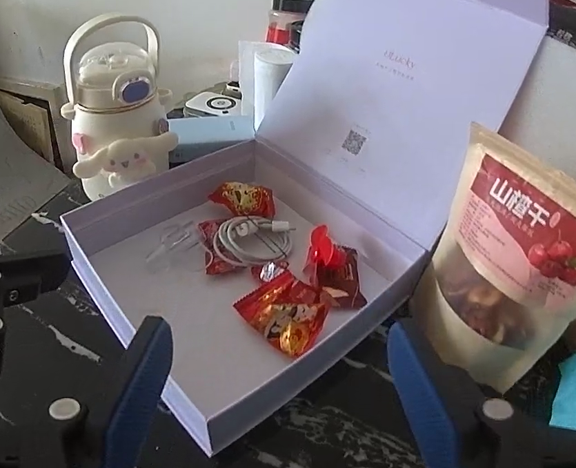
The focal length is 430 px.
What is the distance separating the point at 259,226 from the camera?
0.40 meters

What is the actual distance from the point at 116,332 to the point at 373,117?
11.41 inches

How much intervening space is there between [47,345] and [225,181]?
0.812ft

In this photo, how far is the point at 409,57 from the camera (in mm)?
354

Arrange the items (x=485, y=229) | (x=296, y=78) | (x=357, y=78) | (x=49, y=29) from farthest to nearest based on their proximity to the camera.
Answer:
1. (x=49, y=29)
2. (x=296, y=78)
3. (x=357, y=78)
4. (x=485, y=229)

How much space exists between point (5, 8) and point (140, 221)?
2.872 ft

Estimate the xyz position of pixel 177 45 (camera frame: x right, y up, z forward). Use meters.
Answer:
(-0.196, 0.335, 0.685)

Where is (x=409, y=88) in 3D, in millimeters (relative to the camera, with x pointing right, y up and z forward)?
(109, 129, 352)

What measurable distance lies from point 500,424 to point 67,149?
1.11m

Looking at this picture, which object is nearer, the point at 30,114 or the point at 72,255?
the point at 72,255

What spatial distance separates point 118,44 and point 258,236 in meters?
0.23

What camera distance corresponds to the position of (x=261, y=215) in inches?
16.25

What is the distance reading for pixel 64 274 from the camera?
0.16 meters

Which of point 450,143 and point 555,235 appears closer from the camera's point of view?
point 555,235

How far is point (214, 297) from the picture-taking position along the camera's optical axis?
354 millimetres

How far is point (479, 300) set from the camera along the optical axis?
28.3 cm

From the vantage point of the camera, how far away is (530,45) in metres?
0.29

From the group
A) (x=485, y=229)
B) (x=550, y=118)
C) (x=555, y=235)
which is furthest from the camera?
(x=550, y=118)

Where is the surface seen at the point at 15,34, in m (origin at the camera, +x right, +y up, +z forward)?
(-0.681, 0.489, 0.813)

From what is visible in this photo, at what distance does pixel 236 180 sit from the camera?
45.9cm

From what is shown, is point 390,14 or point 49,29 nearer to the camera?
point 390,14

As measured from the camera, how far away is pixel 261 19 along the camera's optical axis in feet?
1.97

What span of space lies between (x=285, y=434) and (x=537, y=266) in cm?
20.3
